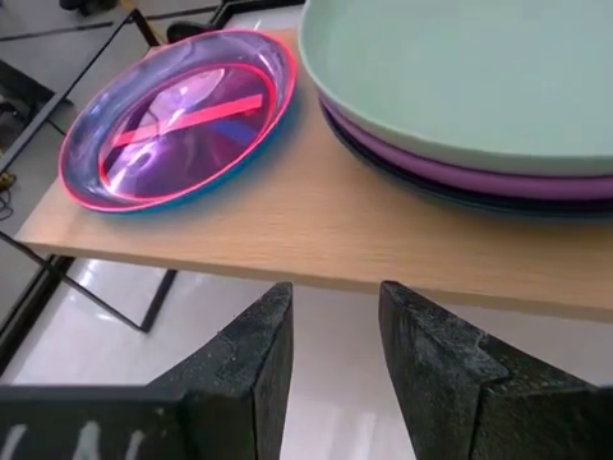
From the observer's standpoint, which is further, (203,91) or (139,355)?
(139,355)

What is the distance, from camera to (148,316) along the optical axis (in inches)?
14.73

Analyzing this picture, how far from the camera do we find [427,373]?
0.076 meters

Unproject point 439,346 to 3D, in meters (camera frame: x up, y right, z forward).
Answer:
(-0.020, 0.023, 0.071)

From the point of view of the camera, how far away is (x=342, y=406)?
0.946 feet

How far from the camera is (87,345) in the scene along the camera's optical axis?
14.85 inches

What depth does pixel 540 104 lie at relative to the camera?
0.180 m

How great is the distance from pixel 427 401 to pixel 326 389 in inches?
9.35

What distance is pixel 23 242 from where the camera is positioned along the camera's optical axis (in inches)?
9.87

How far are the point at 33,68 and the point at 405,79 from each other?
11.626 feet

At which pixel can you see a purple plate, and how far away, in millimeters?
[503,185], 130 millimeters

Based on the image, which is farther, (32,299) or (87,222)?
(32,299)

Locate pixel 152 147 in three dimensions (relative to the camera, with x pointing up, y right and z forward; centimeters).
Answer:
(5.3, -9.8, 26.2)

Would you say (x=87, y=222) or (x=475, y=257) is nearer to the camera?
(x=475, y=257)

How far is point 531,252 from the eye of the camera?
0.160 metres

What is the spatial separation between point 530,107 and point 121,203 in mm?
206

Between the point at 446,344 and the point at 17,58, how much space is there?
13.151ft

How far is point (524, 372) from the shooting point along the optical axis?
0.201 ft
